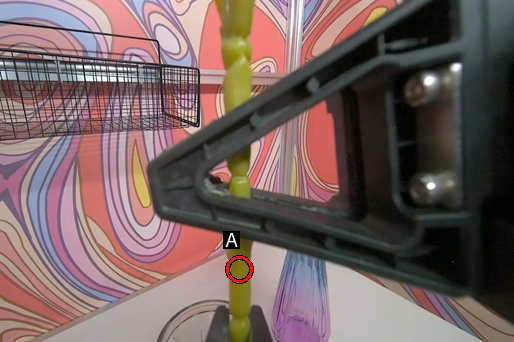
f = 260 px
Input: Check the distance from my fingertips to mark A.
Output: Around 2.8 cm.
